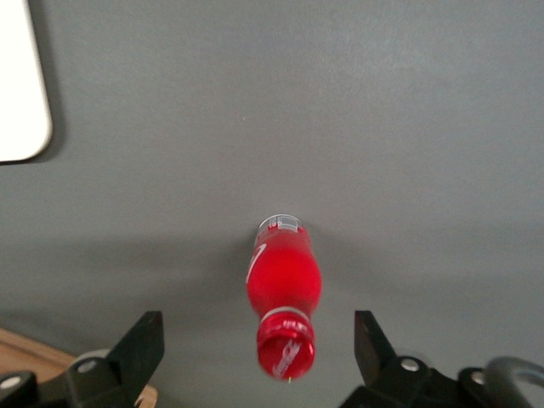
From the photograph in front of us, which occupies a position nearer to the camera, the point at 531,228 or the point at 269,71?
the point at 269,71

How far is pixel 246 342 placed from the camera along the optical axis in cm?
34.0

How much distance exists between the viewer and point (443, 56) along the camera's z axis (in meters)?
0.292

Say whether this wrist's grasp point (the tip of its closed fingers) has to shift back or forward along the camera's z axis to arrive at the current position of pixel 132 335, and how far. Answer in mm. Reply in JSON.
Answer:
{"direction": "back", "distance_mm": 36}

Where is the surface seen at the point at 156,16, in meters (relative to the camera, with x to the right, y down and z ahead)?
(-0.104, -0.164, 0.284)

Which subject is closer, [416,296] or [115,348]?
[115,348]

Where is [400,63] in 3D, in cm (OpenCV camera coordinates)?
(11.2, -12.7, 29.3)

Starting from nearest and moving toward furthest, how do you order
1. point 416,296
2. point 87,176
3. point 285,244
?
point 285,244, point 87,176, point 416,296

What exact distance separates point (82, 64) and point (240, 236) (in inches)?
8.31

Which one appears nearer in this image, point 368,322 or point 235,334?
point 368,322

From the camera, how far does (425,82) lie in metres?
0.296

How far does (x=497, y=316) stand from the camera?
0.339 m

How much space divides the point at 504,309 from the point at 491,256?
2.44 inches

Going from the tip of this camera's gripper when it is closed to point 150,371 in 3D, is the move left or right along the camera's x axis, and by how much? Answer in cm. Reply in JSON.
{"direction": "left", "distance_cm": 4.0}

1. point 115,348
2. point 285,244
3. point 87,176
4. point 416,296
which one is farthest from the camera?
point 416,296

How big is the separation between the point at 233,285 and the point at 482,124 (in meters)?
0.284

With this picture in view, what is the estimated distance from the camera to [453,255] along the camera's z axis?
1.071ft

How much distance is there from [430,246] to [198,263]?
0.758 ft

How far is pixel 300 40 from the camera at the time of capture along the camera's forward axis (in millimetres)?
288

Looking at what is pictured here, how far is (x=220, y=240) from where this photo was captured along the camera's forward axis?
1.051 feet

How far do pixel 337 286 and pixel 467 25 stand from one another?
26.8cm

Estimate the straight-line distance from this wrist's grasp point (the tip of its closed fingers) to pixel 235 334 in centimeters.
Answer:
20.3

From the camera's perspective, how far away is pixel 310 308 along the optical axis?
0.186m

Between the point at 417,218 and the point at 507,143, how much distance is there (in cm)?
10.9

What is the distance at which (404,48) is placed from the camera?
29.1 cm

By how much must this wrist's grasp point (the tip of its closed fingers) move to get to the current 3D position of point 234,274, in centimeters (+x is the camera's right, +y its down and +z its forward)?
(-3.2, 1.7, 17.2)

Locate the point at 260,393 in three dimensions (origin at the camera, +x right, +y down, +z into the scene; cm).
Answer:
(-1.7, 20.4, 35.1)
